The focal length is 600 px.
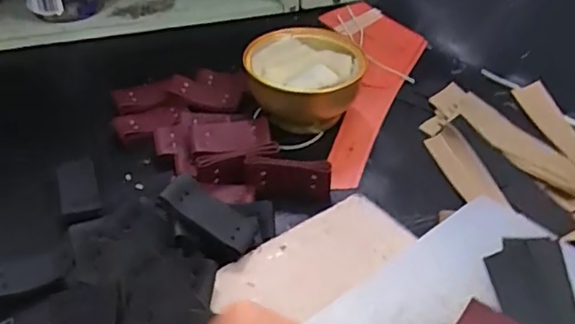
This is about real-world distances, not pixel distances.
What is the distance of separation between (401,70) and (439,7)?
11.9cm

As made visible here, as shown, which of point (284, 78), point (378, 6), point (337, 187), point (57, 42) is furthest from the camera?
point (378, 6)

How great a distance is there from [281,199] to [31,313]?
187 mm

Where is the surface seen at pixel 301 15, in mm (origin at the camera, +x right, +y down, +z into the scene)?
(16, -169, 688)

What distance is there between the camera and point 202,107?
1.722 feet

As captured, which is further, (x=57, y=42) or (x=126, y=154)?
(x=57, y=42)

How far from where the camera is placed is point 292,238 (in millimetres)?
382

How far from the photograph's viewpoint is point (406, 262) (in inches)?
13.30

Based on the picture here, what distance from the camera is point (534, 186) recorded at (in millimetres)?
446

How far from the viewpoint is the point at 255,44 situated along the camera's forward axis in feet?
1.71

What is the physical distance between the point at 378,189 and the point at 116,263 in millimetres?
211

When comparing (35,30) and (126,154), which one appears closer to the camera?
(126,154)

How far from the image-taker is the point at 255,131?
474mm

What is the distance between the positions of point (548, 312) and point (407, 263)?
0.08m

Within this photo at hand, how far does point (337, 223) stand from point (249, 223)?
2.25 inches

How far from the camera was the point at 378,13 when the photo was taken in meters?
0.68

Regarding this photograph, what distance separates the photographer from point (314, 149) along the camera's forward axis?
1.627 ft

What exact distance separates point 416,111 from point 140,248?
284 millimetres

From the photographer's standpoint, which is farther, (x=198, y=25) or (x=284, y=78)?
(x=198, y=25)

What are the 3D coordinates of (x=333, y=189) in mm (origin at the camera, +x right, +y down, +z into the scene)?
(34, 21, 448)

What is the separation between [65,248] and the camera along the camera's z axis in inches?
14.80

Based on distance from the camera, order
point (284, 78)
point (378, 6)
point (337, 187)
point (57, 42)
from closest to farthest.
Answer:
point (337, 187) < point (284, 78) < point (57, 42) < point (378, 6)

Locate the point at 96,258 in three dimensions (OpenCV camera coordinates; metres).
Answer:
(-0.112, 0.057, 0.349)
